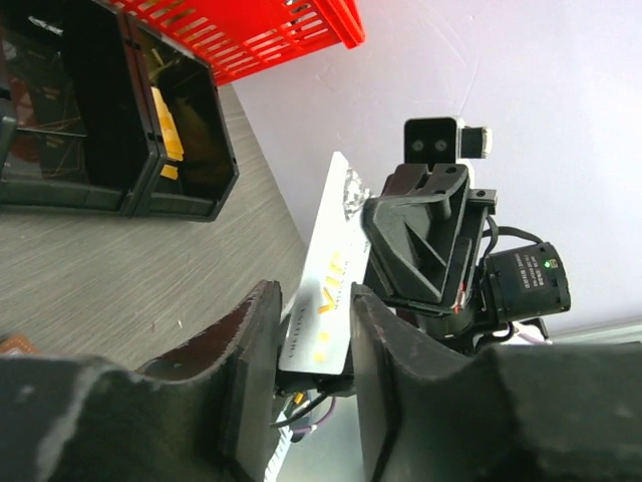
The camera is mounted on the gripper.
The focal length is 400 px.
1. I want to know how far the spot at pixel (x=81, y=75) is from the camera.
13.4 inches
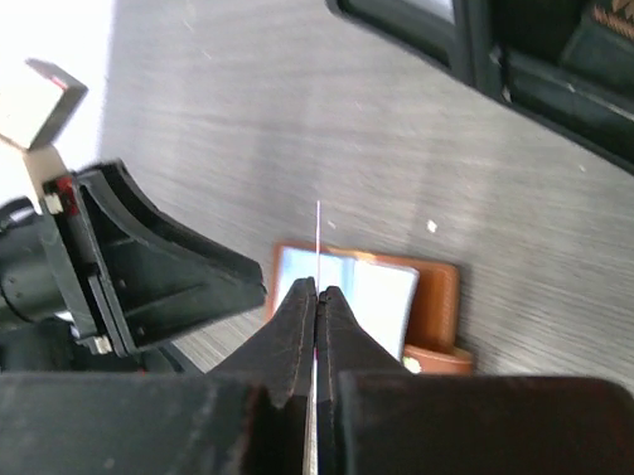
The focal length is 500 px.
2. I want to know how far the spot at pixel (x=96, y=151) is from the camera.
27.5 inches
